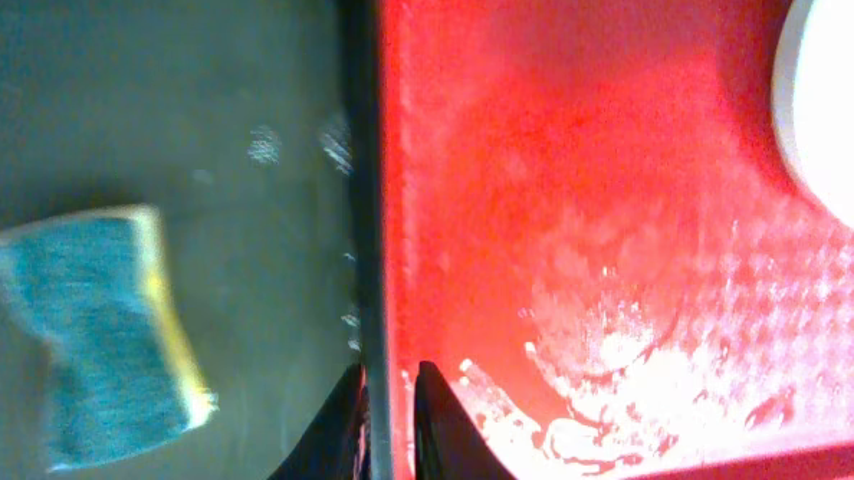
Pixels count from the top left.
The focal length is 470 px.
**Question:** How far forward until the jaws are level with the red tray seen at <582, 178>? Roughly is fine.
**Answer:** The red tray seen at <582, 178> is 0.16 m ahead.

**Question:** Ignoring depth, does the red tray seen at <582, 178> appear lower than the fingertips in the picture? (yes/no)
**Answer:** No.

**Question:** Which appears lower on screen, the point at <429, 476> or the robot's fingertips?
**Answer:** In the image, the point at <429, 476> appears lower than the robot's fingertips.

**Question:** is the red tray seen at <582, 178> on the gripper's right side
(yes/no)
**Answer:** Yes

